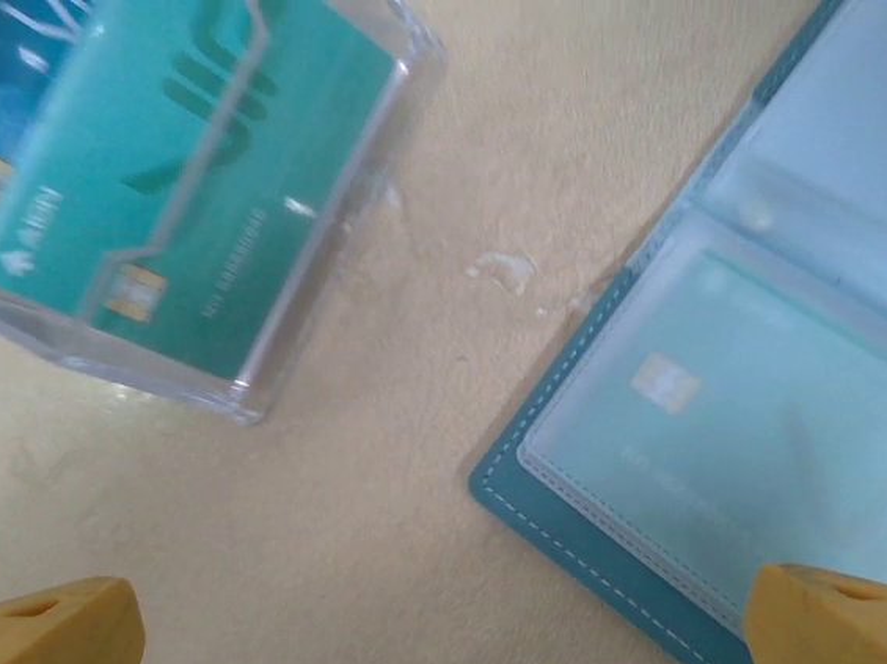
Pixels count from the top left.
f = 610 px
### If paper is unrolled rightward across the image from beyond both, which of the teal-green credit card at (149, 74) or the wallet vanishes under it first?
the teal-green credit card

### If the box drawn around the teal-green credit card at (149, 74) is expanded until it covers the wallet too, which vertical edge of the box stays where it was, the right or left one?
left

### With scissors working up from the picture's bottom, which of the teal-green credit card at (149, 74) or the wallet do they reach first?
the wallet

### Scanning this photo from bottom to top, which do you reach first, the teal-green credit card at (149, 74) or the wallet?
the wallet

